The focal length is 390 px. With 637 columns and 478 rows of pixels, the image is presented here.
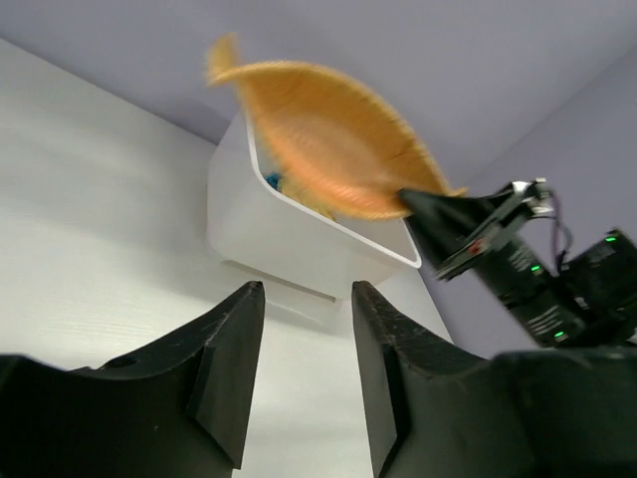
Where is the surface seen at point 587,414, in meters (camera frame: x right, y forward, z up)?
(0.021, 0.030, -0.013)

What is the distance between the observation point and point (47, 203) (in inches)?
17.46

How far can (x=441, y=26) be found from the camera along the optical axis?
71.9cm

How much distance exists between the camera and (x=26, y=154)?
18.30 inches

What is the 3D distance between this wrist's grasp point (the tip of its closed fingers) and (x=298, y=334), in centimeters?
46.4

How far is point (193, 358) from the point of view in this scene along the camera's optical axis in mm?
76

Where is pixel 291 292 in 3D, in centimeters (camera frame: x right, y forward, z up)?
(-5.0, 65.0, -7.9)

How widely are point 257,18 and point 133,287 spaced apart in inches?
18.46

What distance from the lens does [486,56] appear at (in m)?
0.792

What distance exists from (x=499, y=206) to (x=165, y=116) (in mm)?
607

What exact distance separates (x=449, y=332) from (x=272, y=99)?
860 mm

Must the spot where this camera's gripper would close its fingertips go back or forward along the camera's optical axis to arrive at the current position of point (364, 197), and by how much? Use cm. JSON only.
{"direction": "forward", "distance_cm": 21.1}

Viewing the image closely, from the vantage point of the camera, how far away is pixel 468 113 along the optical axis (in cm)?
89.7

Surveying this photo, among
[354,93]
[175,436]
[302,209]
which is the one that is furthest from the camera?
[302,209]

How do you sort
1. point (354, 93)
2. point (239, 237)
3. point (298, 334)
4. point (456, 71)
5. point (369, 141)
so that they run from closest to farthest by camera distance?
point (354, 93) → point (369, 141) → point (239, 237) → point (298, 334) → point (456, 71)

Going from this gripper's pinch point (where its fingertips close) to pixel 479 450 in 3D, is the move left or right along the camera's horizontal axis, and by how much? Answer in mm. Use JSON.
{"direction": "right", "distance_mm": 22}

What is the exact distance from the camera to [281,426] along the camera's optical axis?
47.3 centimetres

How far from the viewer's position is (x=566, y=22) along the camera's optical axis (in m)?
0.780

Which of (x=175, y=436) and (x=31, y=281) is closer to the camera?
(x=175, y=436)

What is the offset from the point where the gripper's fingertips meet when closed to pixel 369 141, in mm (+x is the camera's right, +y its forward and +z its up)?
(53, 229, 116)

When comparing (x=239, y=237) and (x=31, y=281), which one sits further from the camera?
(x=239, y=237)

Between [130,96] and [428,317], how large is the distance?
0.785m

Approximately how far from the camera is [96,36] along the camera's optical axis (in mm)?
590

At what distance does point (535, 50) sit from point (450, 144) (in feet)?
0.846

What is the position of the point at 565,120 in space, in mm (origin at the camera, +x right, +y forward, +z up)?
(589, 928, 298)

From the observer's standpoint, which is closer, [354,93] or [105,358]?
[354,93]

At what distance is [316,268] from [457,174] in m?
0.620
